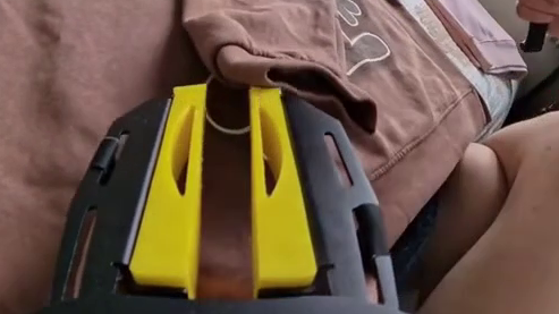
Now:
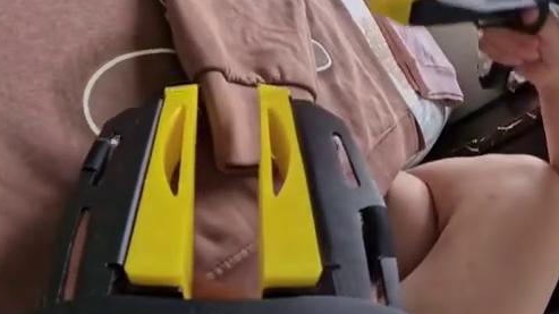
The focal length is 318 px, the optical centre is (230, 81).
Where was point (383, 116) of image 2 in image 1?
[447, 93]
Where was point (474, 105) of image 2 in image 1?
[543, 75]
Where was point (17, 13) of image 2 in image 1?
[136, 44]
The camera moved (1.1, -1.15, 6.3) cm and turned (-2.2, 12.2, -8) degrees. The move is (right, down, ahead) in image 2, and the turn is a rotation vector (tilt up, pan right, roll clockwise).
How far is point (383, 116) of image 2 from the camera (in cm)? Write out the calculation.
Match in image 1: (447, 93)
Lens distortion: too large to triangulate
Estimated depth ≈ 40.8 cm
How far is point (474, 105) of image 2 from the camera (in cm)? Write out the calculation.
Match in image 1: (543, 75)
Lens distortion: too large to triangulate
Estimated depth ≈ 118.2 cm
